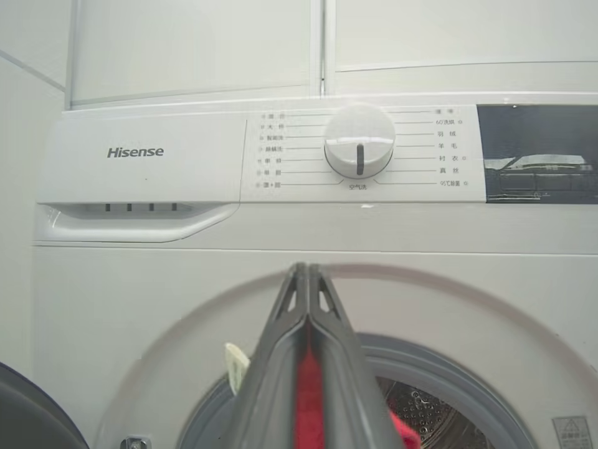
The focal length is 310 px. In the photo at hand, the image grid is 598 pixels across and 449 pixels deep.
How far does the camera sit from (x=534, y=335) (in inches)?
7.84

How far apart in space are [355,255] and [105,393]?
21.6cm

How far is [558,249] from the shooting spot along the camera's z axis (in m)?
0.198

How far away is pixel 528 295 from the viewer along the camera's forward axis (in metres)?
0.198

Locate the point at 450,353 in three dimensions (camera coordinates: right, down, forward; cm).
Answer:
(10.8, 9.2, 21.4)

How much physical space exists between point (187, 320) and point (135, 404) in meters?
0.084

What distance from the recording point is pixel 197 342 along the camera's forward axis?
0.754 ft

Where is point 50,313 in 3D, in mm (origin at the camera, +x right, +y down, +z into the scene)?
(-185, 66, 223)

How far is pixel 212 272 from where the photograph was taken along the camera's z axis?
0.215 m

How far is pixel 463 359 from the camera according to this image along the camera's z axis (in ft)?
0.702

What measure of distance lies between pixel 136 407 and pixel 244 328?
0.107 metres

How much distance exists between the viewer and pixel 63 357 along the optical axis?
22.2 cm

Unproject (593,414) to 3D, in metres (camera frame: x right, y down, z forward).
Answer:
(0.208, 0.134, 0.201)

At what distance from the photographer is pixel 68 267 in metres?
0.224

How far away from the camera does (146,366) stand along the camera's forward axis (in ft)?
0.757

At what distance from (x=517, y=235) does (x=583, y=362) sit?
0.096m

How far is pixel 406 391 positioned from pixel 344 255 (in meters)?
0.110

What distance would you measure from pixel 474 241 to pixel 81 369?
29.7 centimetres
